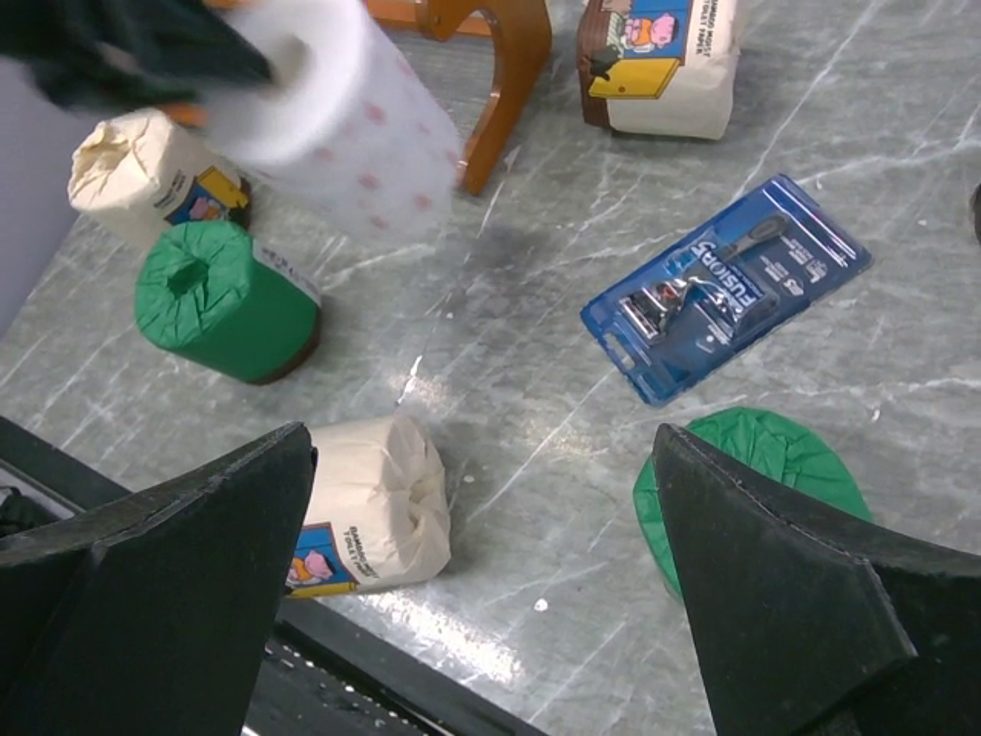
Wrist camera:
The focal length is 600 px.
Question: Is the cream-wrapped roll located at x=376, y=525 or the blue packet located at x=771, y=253 located closer to the gripper's fingertips?
Answer: cream-wrapped roll

Question: The blue packet located at x=771, y=253 is where the green roll located at x=223, y=302 has to end up. Which way does it move, left or right?
Answer: right

Question: Would 39 cm of travel straight ahead put the fingertips further forward than the green roll located at x=223, y=302? (yes/no)
Answer: yes

Question: To get the cream-wrapped roll located at x=376, y=525 onto the green roll located at x=223, y=302, is the required image direction down or up?
Answer: up

